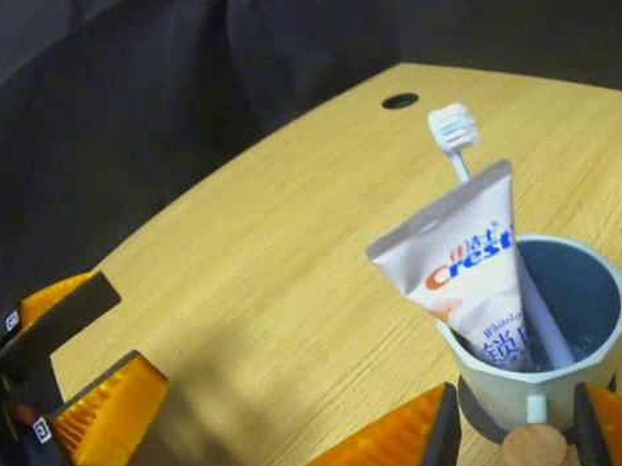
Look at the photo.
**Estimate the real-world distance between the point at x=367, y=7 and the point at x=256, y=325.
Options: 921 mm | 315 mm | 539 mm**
539 mm

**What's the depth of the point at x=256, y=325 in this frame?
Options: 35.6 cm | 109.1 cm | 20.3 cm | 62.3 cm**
35.6 cm

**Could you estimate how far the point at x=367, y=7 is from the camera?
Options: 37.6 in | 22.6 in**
22.6 in

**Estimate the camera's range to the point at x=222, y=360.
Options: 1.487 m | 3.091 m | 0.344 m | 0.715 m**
0.344 m

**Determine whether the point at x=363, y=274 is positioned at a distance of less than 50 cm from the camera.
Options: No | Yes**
Yes

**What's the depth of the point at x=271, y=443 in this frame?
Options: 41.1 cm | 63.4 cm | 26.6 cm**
26.6 cm

